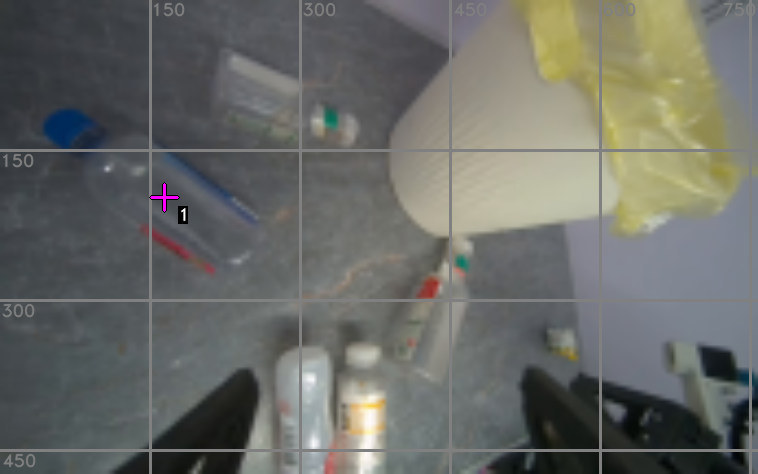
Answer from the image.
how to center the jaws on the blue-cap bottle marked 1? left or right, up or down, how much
Before approaching the blue-cap bottle marked 1, the arm must first move 18.0 centimeters left and 1.4 centimeters up.
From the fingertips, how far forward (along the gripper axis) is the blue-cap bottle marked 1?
Moving straight along its axis, the tool tip reaches the level of the blue-cap bottle marked 1 after 15.2 centimeters.
